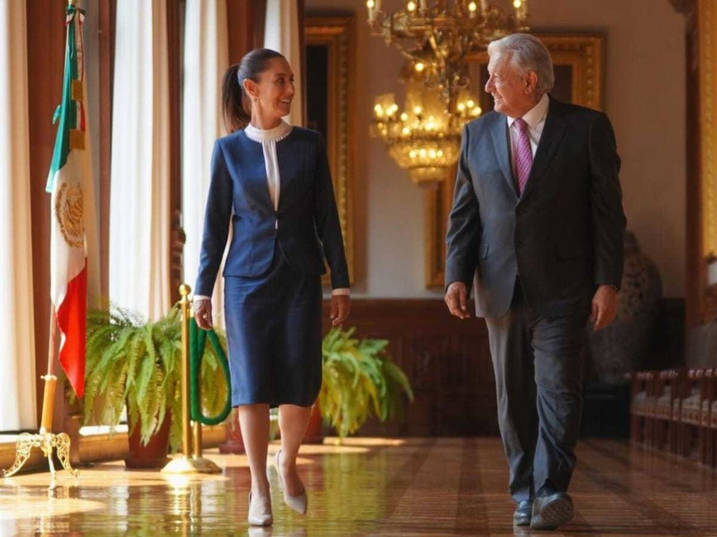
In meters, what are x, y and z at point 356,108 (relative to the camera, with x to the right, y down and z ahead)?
(-0.02, -1.68, 31.11)

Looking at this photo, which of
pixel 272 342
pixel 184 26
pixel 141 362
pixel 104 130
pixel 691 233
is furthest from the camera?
pixel 691 233

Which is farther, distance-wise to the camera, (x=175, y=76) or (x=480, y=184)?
(x=175, y=76)

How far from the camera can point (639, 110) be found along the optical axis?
31.3 m

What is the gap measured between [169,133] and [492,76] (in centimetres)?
1087

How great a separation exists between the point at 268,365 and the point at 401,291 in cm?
2239

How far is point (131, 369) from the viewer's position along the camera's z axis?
15120 mm

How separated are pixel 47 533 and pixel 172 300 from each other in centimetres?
1109

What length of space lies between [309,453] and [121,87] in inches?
124

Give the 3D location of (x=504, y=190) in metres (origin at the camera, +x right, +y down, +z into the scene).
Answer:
(0.44, -0.24, 9.01)

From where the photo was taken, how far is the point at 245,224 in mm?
8959

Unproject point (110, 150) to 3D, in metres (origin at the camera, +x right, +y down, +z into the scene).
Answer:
(-1.57, -0.75, 18.71)

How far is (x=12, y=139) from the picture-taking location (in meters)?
14.3

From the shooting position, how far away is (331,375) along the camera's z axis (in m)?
23.5

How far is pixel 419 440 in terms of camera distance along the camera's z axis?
27323mm

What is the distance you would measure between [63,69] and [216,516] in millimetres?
6250

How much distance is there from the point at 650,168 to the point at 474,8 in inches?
406

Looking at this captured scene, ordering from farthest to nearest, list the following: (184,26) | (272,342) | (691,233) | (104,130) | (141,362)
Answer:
1. (691,233)
2. (184,26)
3. (104,130)
4. (141,362)
5. (272,342)

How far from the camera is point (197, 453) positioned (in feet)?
51.3

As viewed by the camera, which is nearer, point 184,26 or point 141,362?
point 141,362

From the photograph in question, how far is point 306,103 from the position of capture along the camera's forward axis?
1144 inches

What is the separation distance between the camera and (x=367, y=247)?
31.2m

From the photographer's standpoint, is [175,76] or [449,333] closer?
[175,76]
